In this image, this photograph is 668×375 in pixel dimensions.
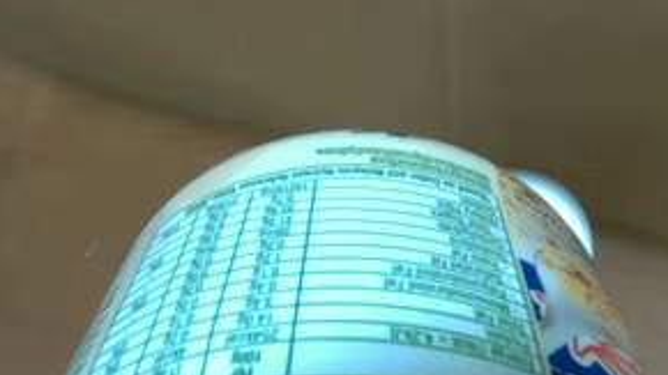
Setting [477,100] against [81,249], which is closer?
[477,100]

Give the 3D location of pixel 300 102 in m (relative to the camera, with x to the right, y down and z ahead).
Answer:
(-0.016, -0.041, 0.363)

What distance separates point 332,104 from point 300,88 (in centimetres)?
1.7

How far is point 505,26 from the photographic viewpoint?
263 mm

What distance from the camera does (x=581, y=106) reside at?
277 mm

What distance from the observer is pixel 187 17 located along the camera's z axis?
0.35m

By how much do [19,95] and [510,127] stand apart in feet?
0.96

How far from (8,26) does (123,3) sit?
0.12m

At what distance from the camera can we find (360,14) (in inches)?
11.59

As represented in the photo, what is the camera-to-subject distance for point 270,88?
36.6cm

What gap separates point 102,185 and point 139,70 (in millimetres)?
70

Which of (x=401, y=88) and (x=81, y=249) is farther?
(x=81, y=249)

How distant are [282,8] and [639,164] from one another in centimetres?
15.8

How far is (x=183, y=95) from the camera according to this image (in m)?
0.41

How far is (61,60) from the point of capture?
44.8 centimetres

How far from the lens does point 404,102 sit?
0.32m

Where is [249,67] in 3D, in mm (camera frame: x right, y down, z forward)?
(-40, -58, 361)

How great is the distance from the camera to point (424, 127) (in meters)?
0.33

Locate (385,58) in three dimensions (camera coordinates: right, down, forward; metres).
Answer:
(0.022, -0.053, 0.308)

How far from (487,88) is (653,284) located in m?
0.11
